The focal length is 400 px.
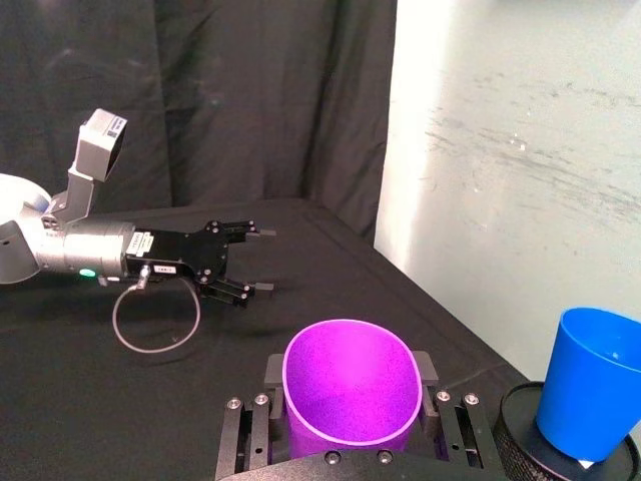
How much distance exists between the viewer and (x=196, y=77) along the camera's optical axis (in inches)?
29.15

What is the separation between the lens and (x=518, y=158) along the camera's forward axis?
29.02 inches

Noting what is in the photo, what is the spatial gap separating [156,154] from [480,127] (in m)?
0.654

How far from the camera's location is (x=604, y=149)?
1.942 feet

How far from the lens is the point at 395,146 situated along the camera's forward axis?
3.628ft

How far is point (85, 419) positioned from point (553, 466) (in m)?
0.374

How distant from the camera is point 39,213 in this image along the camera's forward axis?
377 mm

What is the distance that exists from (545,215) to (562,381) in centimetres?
54.0

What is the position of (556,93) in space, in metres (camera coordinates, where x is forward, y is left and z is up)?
(0.653, -0.395, 0.246)

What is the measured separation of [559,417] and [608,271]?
473 mm

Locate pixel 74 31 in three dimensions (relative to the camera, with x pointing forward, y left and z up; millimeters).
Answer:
(624, 391, 335)

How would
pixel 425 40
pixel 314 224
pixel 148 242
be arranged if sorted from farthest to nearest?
pixel 425 40, pixel 314 224, pixel 148 242

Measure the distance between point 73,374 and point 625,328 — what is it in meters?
0.480

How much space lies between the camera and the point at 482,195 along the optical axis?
32.61 inches

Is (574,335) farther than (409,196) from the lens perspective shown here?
No

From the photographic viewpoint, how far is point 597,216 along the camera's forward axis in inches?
24.09

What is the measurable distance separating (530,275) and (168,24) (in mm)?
796

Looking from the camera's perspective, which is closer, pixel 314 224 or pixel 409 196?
pixel 314 224

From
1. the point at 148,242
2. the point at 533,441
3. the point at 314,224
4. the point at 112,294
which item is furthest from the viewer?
the point at 314,224

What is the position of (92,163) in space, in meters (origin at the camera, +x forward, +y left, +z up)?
(0.304, 0.177, 0.060)

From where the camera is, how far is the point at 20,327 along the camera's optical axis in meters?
0.455

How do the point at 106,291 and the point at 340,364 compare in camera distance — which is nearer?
the point at 340,364

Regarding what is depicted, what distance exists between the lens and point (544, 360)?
73.2 centimetres
